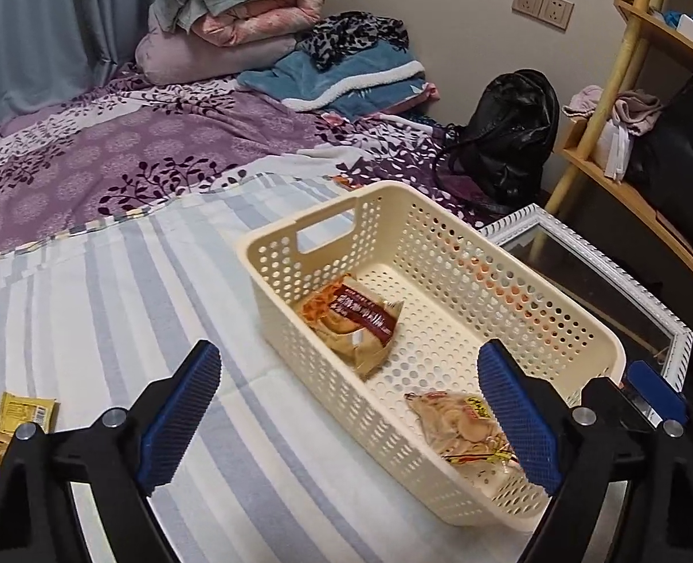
1. I'd like to know how much farther the black bag near column 513, row 131 is than the wooden shelf near column 622, row 190 from where the camera is.
A: 31.5 cm
B: 18.1 cm
B
2. I'd like to know how much farther the purple bedspread near column 80, row 160 is than the striped bed sheet near column 80, row 309 from where the camera is.
A: 30.8 cm
B: 14.7 cm
A
3. I'd like to know how much farther point column 237, row 112 is than the basket near column 567, row 315 from where the camera is.
A: 55.1 cm
B: 34.3 cm
A
4. I'd like to know how much farther point column 407, row 274 is than point column 566, row 317 from where the camera is.
A: 12.5 cm
B: 48.6 cm
C: 24.6 cm
A
